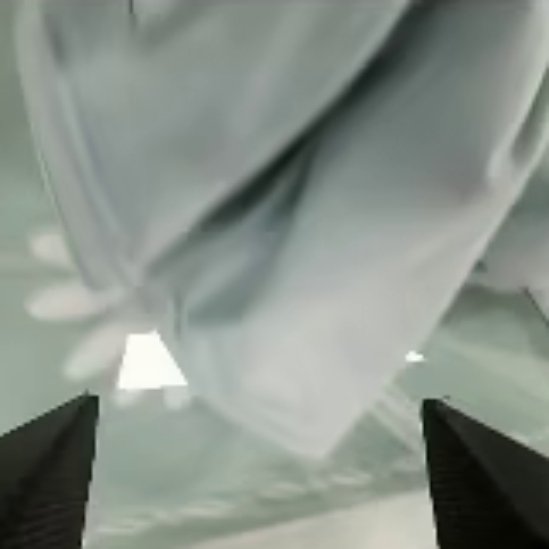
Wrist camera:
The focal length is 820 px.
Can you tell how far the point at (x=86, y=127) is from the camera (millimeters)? 234
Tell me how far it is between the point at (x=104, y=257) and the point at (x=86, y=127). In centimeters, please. 4.1
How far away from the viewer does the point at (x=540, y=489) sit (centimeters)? 8.8
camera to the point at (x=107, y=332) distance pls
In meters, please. 0.263
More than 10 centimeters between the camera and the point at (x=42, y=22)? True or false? True
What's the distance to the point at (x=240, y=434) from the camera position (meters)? 0.312
